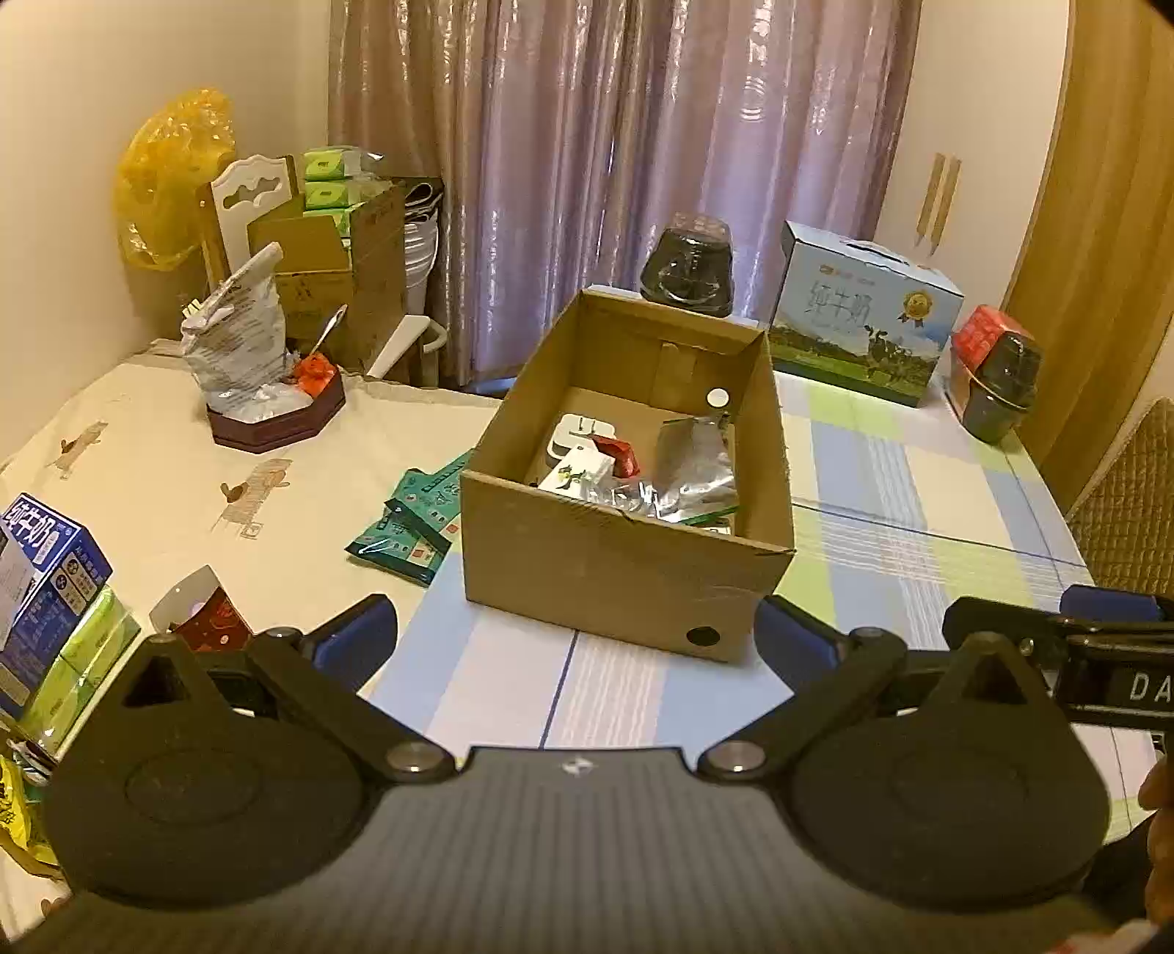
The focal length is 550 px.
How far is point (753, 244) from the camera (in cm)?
150.5
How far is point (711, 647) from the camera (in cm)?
37.6
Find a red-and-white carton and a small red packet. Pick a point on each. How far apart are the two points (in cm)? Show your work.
Red-and-white carton: pixel (202, 613), depth ≈ 47.2 cm
Small red packet: pixel (620, 456), depth ≈ 48.7 cm
Difference across the image ≈ 47.1 cm
Depth difference = 48.7 - 47.2 = 1.5 cm
Distance = sqrt(difference across the image^2 + depth difference^2) = sqrt(47.1^2 + 1.5^2) = 47.1 cm
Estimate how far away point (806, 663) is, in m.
0.103
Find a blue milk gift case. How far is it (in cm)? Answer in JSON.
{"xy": [862, 312], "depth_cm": 66.8}
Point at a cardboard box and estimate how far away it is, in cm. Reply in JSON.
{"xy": [609, 580], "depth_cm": 35.3}
